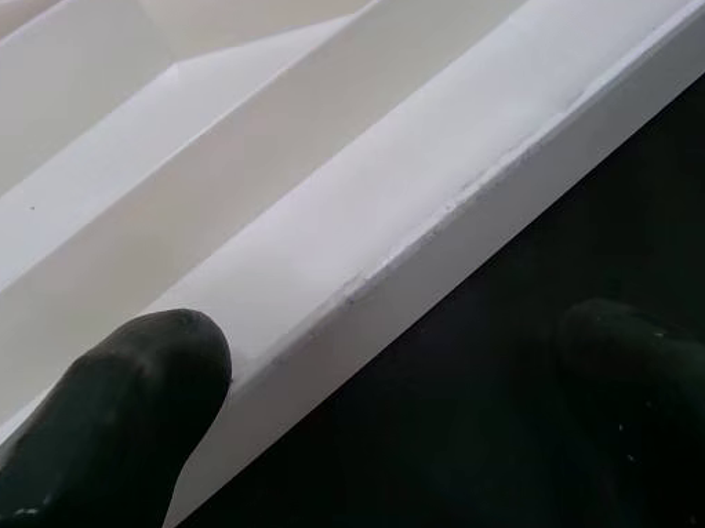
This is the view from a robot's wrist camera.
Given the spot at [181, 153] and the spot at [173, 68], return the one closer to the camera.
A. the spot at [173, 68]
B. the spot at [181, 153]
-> B. the spot at [181, 153]
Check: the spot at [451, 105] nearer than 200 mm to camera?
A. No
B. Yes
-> B. Yes
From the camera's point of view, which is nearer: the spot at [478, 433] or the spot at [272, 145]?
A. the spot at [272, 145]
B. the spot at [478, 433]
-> B. the spot at [478, 433]
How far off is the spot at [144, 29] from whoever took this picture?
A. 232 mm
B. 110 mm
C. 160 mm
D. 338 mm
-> A. 232 mm
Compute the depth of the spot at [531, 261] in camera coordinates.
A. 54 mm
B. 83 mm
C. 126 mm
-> C. 126 mm
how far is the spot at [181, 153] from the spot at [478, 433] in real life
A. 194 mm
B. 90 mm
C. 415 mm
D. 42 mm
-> B. 90 mm
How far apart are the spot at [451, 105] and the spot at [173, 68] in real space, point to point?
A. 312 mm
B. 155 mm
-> B. 155 mm
